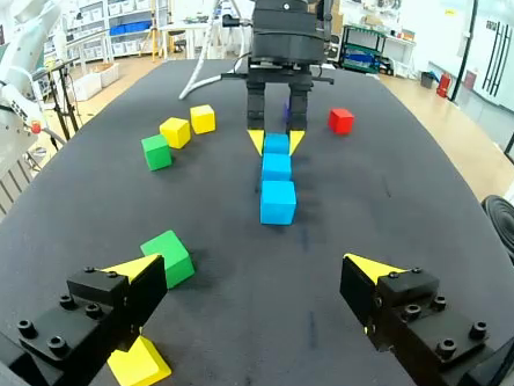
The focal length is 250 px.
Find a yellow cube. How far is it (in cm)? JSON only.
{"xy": [176, 129], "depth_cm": 30.3}
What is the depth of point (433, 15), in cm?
320.5
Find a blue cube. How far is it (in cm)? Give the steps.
Location: (279, 193)
Endpoints: (278, 181), (278, 224)
Size in pixels = 224 - 181 = 43 px
Physical size ≈ 4.1 cm
Depth = focal length × physical size / size in pixels = 250 × 4.1 / 43 = 23.8 cm
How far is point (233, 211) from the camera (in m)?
0.24
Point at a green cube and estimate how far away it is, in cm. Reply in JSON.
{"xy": [178, 267], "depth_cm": 16.4}
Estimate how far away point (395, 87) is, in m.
3.21
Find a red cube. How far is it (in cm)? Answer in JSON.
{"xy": [340, 117], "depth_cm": 36.2}
